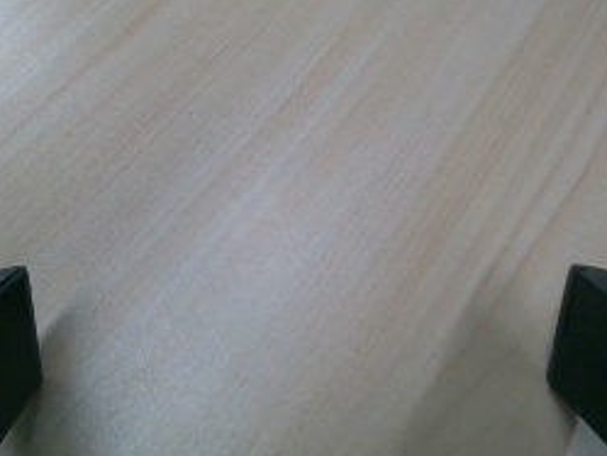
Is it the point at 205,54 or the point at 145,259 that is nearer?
the point at 145,259

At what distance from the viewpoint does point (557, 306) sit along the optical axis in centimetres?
11.1

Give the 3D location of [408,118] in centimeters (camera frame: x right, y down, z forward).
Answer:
(2.4, -2.6, 13.0)

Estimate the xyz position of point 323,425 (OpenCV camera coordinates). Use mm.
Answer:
(3, 35, 93)

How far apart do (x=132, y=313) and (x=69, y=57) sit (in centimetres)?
7.2

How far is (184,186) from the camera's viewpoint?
0.376 ft

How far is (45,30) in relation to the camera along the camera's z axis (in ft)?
0.435

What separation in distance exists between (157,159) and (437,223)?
6.3 cm

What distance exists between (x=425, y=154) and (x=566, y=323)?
0.053 meters

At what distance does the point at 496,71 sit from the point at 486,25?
0.017 m

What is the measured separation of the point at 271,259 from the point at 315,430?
0.034 metres

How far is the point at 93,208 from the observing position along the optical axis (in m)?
0.109

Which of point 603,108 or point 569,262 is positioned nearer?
point 569,262

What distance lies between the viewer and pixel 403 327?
10.4cm

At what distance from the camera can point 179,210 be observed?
111 mm

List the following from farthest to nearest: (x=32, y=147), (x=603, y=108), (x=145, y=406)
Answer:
(x=603, y=108)
(x=32, y=147)
(x=145, y=406)

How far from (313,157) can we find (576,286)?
0.060 m

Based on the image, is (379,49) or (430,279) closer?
(430,279)

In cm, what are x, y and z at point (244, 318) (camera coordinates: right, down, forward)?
(-1.2, 1.8, 10.1)

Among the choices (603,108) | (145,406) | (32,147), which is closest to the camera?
(145,406)

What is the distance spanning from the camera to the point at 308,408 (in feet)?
0.310

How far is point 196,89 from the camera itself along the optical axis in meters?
0.128

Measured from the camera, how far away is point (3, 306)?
70mm
